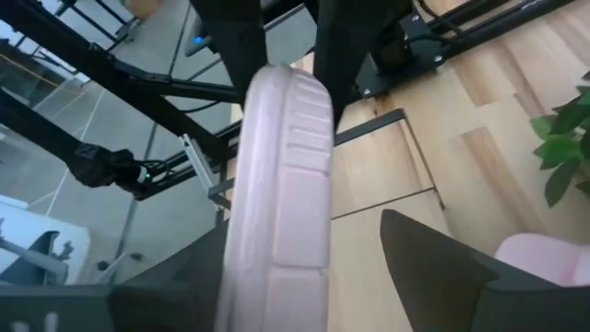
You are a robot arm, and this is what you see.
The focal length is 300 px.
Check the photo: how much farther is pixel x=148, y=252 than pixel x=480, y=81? 174.5 centimetres.
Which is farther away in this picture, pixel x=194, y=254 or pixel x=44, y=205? Pixel x=44, y=205.
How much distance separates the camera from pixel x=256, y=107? 8.4 centimetres.
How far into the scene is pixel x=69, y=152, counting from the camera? 58.0 centimetres.
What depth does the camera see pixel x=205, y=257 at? 6.9 centimetres.
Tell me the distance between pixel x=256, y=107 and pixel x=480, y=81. 42.4 centimetres.
